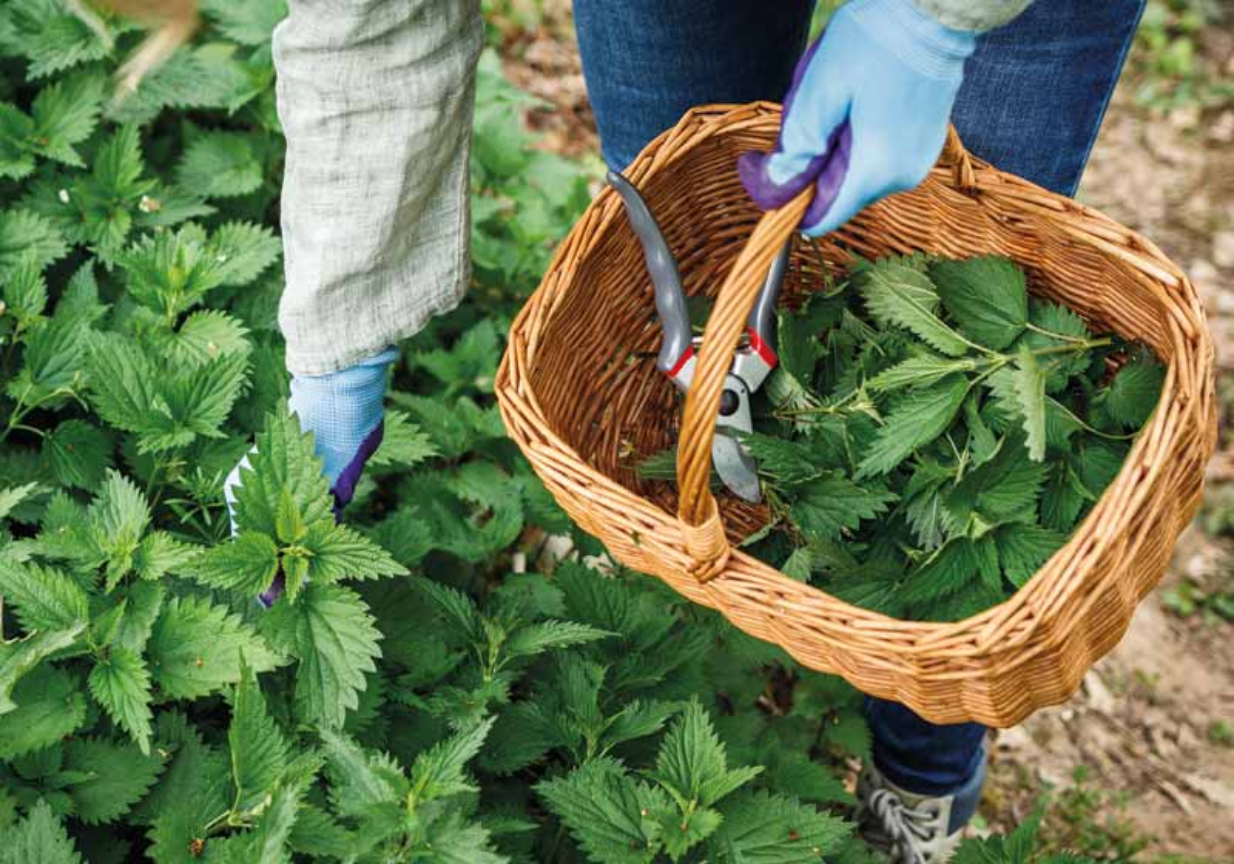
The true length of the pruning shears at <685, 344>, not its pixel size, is 8.8 inches.
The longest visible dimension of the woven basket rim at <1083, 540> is 14.5 inches.
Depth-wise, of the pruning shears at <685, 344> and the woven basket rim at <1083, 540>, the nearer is the woven basket rim.
